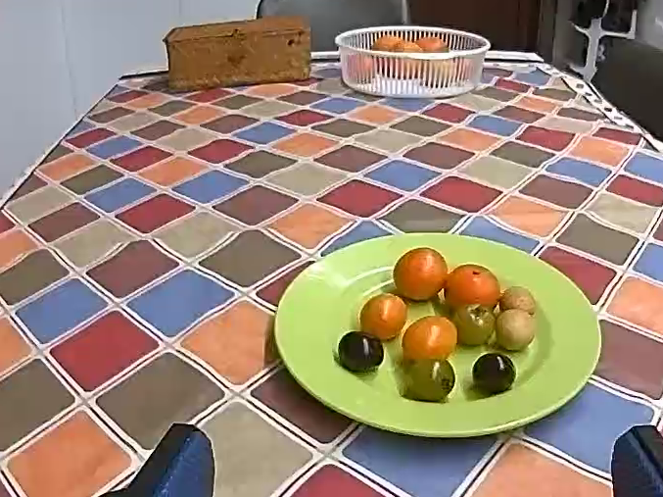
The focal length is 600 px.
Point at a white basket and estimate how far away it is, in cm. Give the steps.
Position in the image: (383, 73)
Edges: (339, 61), (485, 61)
Size in pixels = 485 − 339 = 146 px
Actual size ≈ 24.0 cm
Depth = focal length × actual size ÷ size in pixels = 600 × 24.0 ÷ 146 = 98.6 cm
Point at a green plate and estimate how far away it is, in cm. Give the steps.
Position in the image: (318, 307)
Edges: (275, 335), (599, 335)
Size in pixels = 599 − 275 = 324 px
Actual size ≈ 21.7 cm
Depth = focal length × actual size ÷ size in pixels = 600 × 21.7 ÷ 324 = 40.2 cm
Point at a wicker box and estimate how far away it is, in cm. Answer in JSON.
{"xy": [263, 50], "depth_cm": 96.5}
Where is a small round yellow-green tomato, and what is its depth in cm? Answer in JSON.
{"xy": [514, 329], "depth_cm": 39.0}
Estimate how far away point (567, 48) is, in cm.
228.2
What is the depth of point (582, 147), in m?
0.755
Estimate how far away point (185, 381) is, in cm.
37.2
